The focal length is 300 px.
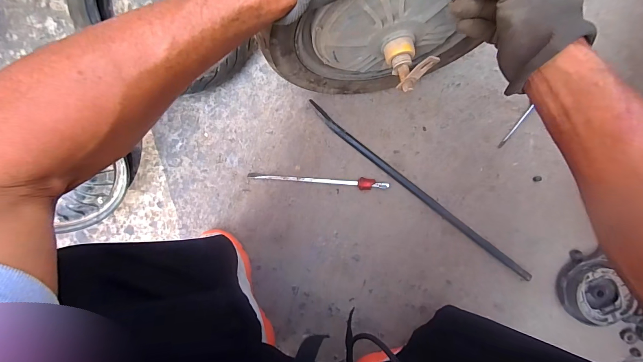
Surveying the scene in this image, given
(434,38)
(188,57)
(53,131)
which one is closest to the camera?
(53,131)

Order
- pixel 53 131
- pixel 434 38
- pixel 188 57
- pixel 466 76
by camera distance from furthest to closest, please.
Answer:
pixel 466 76 → pixel 434 38 → pixel 188 57 → pixel 53 131

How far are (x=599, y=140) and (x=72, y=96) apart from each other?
0.375 m

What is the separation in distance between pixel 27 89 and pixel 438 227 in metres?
0.597

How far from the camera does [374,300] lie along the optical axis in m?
0.608

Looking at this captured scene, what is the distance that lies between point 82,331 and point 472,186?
61.6cm

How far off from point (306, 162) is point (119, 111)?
1.325ft

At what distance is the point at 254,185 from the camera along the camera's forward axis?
1.968 feet

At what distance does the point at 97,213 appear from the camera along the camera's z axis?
567mm

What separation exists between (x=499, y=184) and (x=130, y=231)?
2.451 ft

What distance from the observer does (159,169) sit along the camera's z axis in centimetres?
60.2

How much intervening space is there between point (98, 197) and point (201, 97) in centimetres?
26.1

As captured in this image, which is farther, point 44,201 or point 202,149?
point 202,149

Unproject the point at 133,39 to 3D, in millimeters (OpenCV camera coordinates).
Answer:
(-125, -94, 199)

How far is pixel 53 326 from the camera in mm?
251

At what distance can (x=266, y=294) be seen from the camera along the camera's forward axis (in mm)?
617

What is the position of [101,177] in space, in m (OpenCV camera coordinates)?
(-0.387, -0.006, 0.527)

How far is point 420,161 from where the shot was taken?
1.916 ft

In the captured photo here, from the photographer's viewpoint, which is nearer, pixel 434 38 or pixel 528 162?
pixel 434 38

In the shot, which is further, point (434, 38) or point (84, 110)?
point (434, 38)

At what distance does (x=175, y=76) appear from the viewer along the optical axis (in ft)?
0.731

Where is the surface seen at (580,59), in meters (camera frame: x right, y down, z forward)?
(0.204, -0.096, 0.235)

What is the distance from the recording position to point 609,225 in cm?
24.7
